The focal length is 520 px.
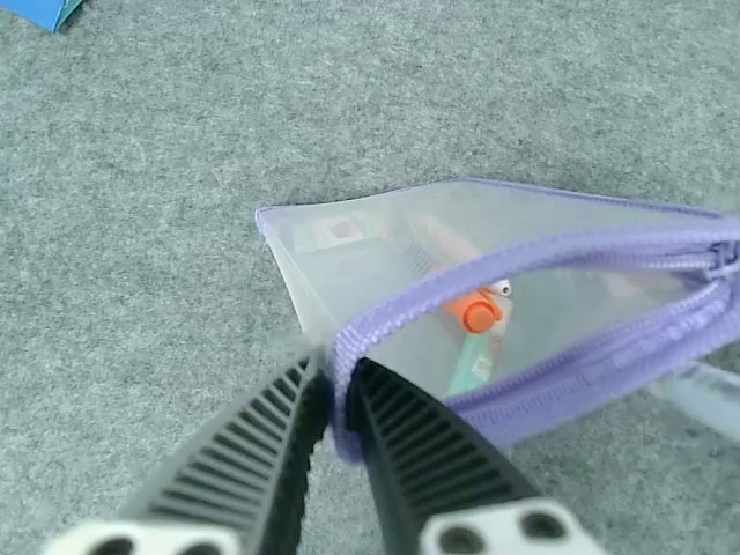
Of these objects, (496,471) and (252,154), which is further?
(252,154)

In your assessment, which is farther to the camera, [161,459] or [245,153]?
[245,153]

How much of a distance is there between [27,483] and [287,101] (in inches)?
10.42

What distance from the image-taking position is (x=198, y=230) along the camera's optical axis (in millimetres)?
313

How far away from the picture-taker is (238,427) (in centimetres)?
10.1

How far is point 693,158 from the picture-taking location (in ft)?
1.08

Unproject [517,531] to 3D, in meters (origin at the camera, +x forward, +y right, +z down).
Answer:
(0.073, 0.021, 0.035)

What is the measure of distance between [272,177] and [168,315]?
102mm

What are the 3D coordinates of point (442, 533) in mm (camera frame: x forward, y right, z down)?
(73, 10, 35)

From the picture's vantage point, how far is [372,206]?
300mm

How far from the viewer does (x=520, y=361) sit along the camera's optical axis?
0.936 feet

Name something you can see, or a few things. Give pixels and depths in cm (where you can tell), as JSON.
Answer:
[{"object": "orange cap", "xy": [472, 313], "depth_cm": 28.8}, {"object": "pouch", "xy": [382, 278]}]

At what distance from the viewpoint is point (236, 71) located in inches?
13.15

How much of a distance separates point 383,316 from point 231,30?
29.3 centimetres

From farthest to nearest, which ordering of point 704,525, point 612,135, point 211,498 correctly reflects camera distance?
point 612,135, point 704,525, point 211,498

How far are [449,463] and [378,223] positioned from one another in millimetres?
207

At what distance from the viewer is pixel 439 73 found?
0.34 meters

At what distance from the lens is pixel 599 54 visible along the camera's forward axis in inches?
13.48
